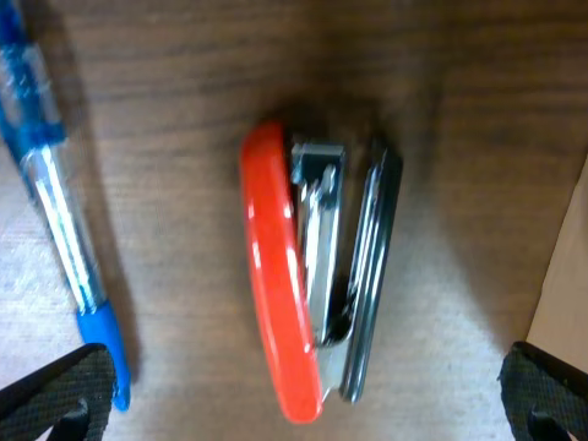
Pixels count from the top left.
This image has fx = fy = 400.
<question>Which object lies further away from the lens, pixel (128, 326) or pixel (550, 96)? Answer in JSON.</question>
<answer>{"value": "pixel (128, 326)"}</answer>
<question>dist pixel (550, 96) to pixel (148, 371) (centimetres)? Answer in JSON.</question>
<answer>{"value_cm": 17.1}</answer>
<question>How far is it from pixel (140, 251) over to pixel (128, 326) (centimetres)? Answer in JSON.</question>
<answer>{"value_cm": 3.6}</answer>
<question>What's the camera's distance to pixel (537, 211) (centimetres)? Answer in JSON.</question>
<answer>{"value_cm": 12.2}</answer>
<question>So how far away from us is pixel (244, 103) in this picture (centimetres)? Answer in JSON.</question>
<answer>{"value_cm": 10.8}</answer>
